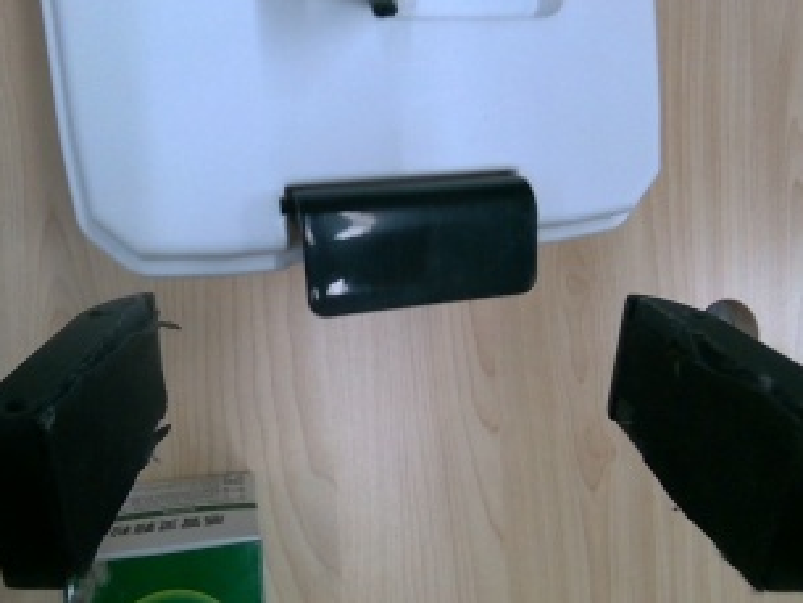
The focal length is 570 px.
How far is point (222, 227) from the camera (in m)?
0.151
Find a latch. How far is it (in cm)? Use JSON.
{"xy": [417, 240], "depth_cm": 15.2}
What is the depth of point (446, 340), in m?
0.319
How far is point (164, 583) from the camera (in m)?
0.219
